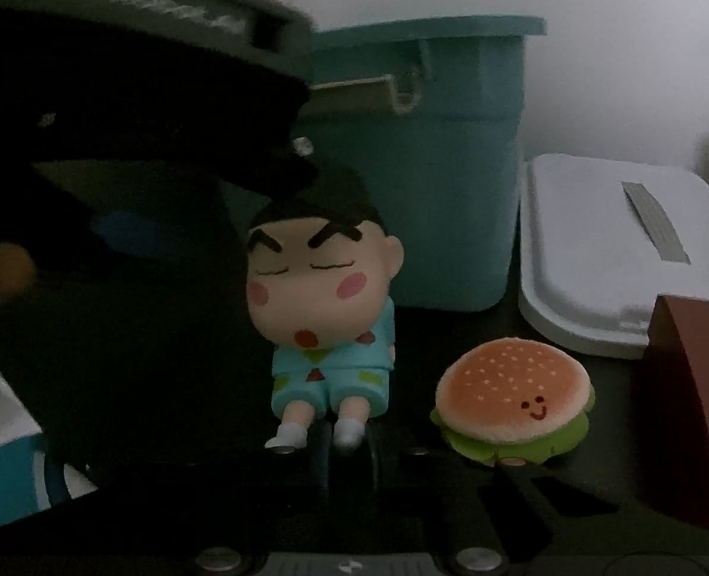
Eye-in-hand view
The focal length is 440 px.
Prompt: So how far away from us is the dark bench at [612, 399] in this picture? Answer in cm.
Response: 16.9 centimeters

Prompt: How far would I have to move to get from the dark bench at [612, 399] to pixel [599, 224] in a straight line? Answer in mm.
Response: 137 millimeters

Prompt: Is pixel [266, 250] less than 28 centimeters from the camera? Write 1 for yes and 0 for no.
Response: 1

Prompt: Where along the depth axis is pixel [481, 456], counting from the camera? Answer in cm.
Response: 13.8 centimeters

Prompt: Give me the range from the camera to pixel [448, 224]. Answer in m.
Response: 0.200 meters

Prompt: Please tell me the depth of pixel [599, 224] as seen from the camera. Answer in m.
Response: 0.259 meters

